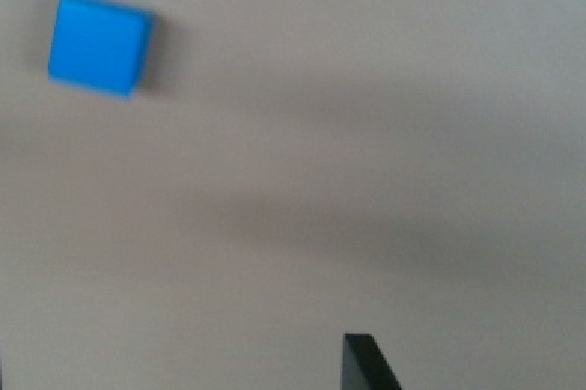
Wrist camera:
Question: Quick check: the blue block wider than 100 mm? Return JSON.
Answer: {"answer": false}

